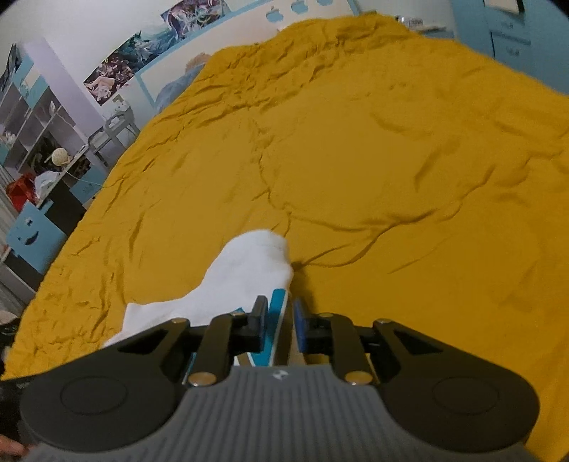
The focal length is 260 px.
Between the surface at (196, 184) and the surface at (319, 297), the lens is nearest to the surface at (319, 297).
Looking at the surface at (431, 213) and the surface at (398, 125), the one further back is the surface at (398, 125).
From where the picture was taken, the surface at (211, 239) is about 37.1 cm away.
